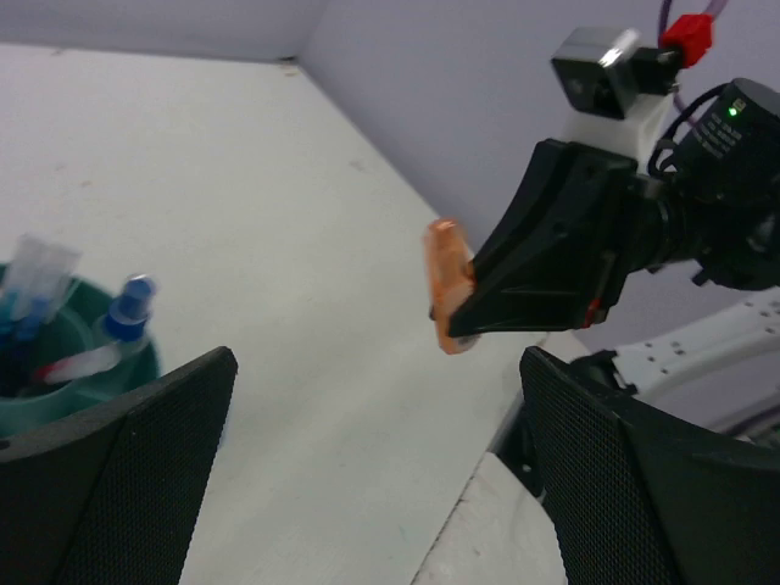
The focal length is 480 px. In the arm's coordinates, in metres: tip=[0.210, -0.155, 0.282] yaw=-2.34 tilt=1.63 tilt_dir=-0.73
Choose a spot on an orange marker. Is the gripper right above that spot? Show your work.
Orange marker: at (447, 265)
Spot straight below the gripper: below the picture
Error right in the picture ≈ 0.060 m
Error up in the picture ≈ 0.114 m
Picture right, in the arm's axes = (cos(yaw), sin(yaw)) = (cos(-2.34), sin(-2.34)) = (-0.696, -0.718)
Picture up, in the arm's axes = (-sin(yaw), cos(yaw)) = (0.718, -0.696)
Move = error right × picture right + error up × picture up = 0.060 × (-0.696, -0.718) + 0.114 × (0.718, -0.696) = (0.040, -0.122) m
Goal = tip + move = (0.210, -0.155) + (0.040, -0.122) = (0.250, -0.277) m
Distance to move = √(0.040² + (-0.122)²) = 0.128 m
Lined up (within 0.02 m)? 0.128 ≥ 0.02, so no
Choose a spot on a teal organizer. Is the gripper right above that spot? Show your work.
Teal organizer: at (66, 335)
Spot straight below the gripper: below the picture
Error right in the picture ≈ -0.102 m
Error up in the picture ≈ 0.088 m
Picture right, in the arm's axes = (cos(yaw), sin(yaw)) = (cos(-2.34), sin(-2.34)) = (-0.696, -0.718)
Picture up, in the arm's axes = (-sin(yaw), cos(yaw)) = (0.718, -0.696)
Move = error right × picture right + error up × picture up = -0.102 × (-0.696, -0.718) + 0.088 × (0.718, -0.696) = (0.134, 0.012) m
Goal = tip + move = (0.210, -0.155) + (0.134, 0.012) = (0.344, -0.143) m
Distance to move = √(0.134² + 0.012²) = 0.135 m
Lined up (within 0.02 m)? 0.135 ≥ 0.02, so no
